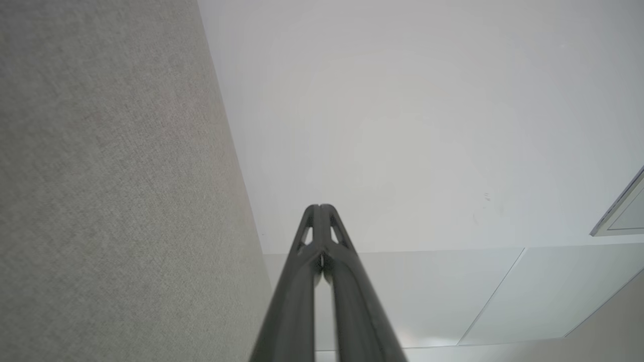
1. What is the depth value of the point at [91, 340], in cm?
13.6 cm
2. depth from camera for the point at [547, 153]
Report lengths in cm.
48.9 cm
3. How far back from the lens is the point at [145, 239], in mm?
179 mm
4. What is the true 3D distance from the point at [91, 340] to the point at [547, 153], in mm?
717 mm
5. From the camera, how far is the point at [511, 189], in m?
0.544 m
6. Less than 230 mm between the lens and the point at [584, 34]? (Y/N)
N
